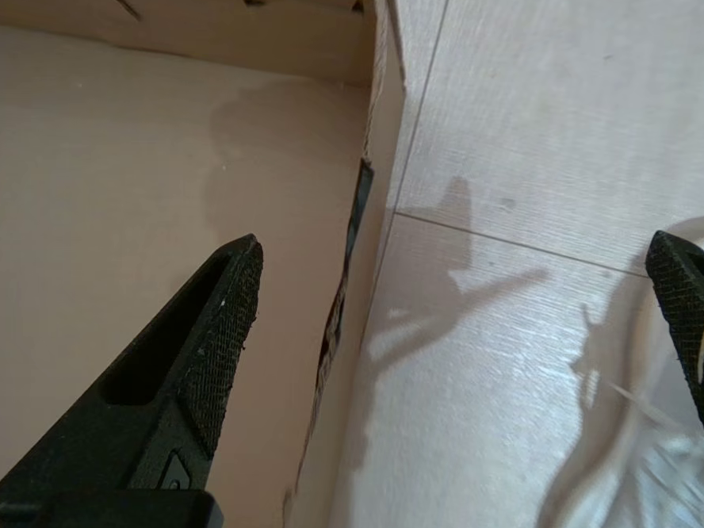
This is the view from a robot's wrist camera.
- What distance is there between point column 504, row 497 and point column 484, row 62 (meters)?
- ~0.257 m.
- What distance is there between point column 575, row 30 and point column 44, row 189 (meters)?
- ~0.323 m.
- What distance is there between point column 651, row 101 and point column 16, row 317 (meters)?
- ~0.393 m.
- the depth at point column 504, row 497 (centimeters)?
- ~29.7 cm.
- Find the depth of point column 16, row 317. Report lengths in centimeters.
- ~32.9 cm.
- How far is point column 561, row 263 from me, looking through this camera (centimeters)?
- ~28.5 cm.
